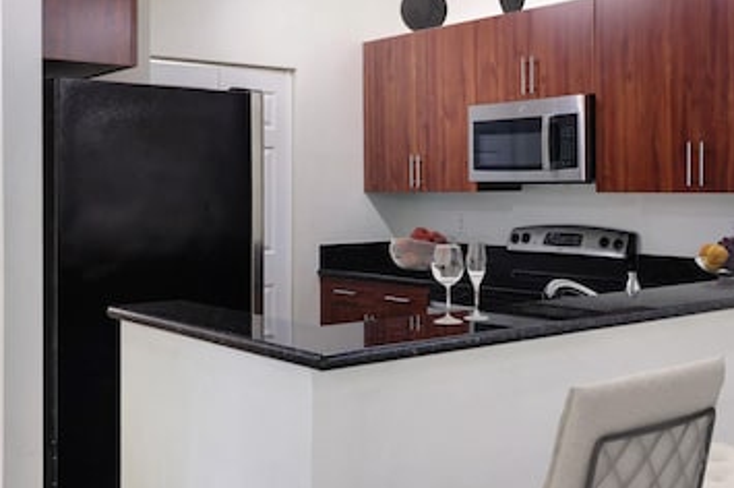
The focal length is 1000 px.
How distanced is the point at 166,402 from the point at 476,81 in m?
2.93

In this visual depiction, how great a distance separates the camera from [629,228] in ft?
14.9

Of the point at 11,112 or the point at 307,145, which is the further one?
the point at 307,145

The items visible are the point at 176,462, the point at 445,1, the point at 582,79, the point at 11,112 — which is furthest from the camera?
the point at 445,1

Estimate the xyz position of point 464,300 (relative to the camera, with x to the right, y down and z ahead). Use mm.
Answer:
(439, 257, 4486)

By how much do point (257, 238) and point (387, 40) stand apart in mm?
1899

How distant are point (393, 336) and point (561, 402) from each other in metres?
0.46

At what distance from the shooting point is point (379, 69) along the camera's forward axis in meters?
5.30

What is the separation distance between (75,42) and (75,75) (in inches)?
15.7

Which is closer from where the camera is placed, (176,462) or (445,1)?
(176,462)

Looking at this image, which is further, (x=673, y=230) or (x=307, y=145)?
(x=307, y=145)

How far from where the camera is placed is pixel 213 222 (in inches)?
143

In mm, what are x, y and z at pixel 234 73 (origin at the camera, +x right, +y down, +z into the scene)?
(-643, -830, 5016)

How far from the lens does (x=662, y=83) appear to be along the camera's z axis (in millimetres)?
3915

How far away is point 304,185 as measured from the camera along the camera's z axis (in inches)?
206

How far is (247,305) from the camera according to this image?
3718 mm

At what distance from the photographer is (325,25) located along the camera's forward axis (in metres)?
5.30

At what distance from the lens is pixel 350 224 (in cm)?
544

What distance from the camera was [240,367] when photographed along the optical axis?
1916 mm

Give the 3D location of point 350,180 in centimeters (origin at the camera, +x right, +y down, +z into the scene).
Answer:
(-9, -34, 543)

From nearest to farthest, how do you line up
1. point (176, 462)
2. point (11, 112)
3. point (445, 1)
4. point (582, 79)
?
point (176, 462), point (11, 112), point (582, 79), point (445, 1)

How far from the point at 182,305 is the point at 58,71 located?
1.83m

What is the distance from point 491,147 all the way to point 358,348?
9.84ft
